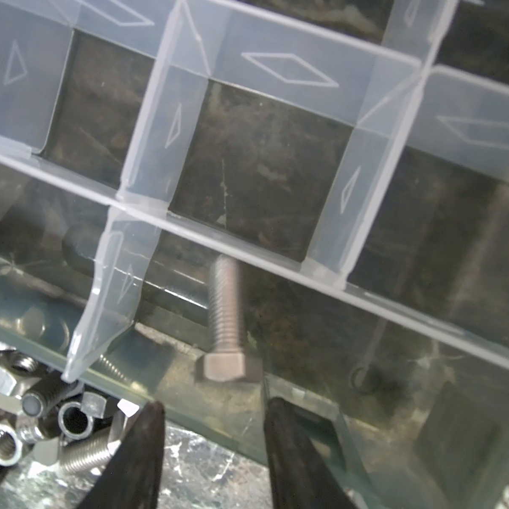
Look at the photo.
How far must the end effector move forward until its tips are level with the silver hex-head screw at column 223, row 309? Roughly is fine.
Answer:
About 4 cm.
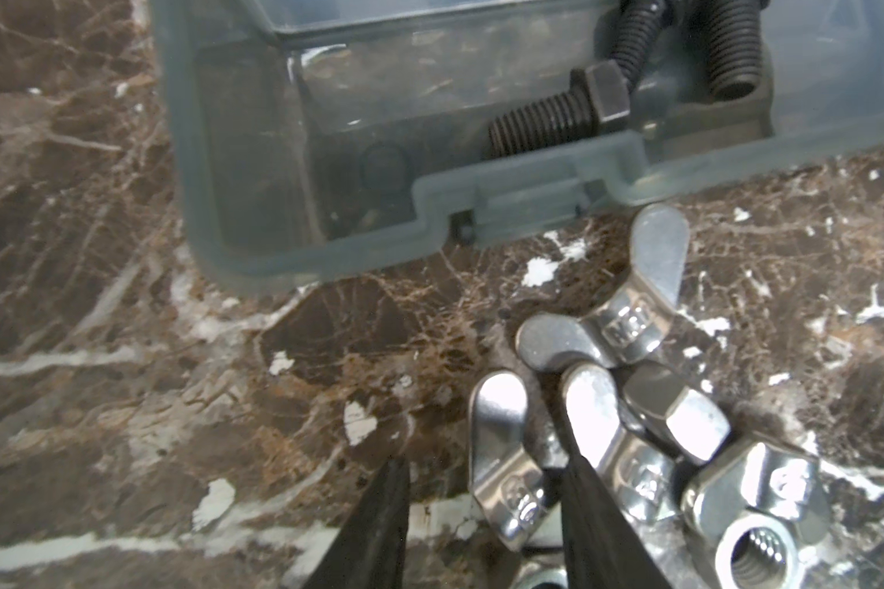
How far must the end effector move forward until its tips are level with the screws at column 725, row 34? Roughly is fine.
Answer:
About 6 cm.
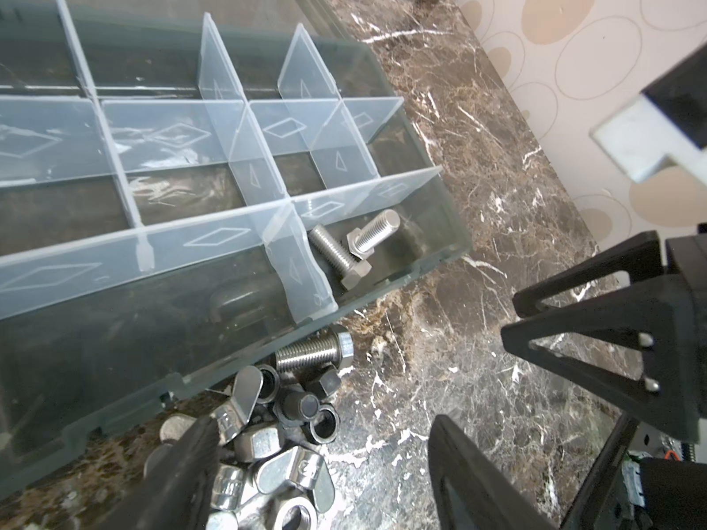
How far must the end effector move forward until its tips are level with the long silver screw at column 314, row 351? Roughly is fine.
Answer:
About 8 cm.
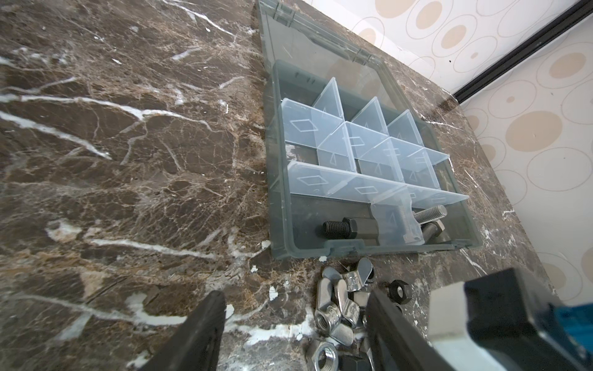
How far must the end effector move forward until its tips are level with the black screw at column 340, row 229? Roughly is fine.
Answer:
About 11 cm.
